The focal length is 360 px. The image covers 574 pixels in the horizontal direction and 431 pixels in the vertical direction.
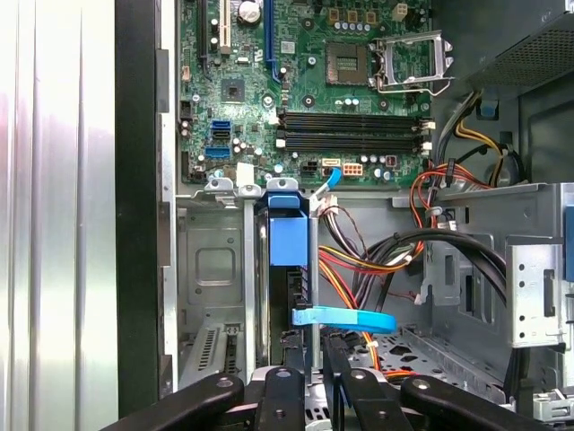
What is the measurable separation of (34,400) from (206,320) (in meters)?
0.17

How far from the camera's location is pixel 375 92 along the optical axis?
0.35 m

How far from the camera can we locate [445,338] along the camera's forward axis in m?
0.34

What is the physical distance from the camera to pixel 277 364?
19.8 centimetres

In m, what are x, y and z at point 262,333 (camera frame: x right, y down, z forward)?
(-0.014, 0.064, 0.200)

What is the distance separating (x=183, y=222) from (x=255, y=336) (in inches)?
6.90

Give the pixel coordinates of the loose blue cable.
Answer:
(345, 316)

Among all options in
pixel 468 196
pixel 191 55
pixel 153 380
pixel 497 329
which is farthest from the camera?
pixel 191 55

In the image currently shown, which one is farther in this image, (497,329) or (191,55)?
(191,55)

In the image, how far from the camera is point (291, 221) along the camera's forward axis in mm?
196

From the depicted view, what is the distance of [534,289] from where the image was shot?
0.21m

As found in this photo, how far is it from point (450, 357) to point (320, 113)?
239 mm

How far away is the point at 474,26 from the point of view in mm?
301

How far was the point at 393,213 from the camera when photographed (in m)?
0.36

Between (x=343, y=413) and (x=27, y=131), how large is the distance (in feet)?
1.21

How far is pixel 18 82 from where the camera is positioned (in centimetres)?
32.6

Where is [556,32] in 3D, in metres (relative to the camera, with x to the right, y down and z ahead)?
(0.193, -0.133, 0.251)

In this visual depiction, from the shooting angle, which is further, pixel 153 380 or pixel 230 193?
pixel 230 193
